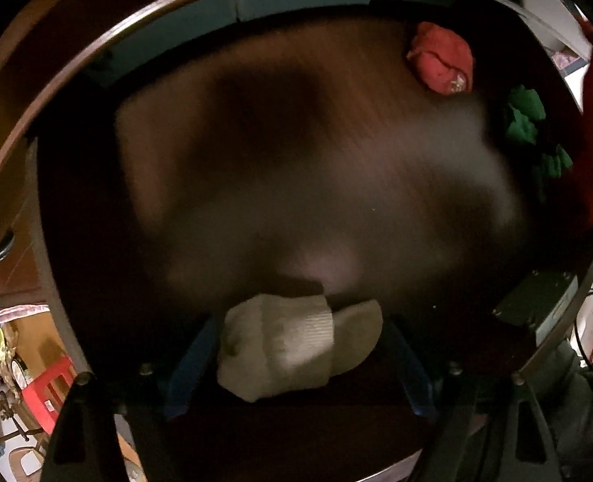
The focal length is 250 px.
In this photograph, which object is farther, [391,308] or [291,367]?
[391,308]

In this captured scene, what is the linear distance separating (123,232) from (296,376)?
130mm

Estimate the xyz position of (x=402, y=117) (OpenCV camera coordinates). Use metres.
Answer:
(0.073, -0.087, 0.145)

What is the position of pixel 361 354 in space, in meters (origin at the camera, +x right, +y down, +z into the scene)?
(0.038, 0.066, 0.129)

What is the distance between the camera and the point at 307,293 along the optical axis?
0.467 ft

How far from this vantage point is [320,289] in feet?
0.468

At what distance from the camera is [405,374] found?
83 mm

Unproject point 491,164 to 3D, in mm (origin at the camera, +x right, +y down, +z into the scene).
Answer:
(159, -65, 148)

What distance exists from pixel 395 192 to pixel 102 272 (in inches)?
6.81

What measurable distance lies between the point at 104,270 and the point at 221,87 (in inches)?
5.30

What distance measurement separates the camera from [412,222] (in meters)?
0.145

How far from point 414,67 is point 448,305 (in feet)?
0.597

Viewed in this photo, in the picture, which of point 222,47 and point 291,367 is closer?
point 291,367

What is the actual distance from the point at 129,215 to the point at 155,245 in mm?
27

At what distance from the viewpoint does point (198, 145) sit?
13.9 cm

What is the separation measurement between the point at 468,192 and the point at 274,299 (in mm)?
155

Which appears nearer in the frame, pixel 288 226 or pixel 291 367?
pixel 291 367

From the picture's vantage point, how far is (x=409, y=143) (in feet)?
0.475

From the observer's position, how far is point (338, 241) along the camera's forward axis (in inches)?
5.63

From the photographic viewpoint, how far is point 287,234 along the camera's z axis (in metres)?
0.141

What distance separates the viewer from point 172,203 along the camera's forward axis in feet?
0.452
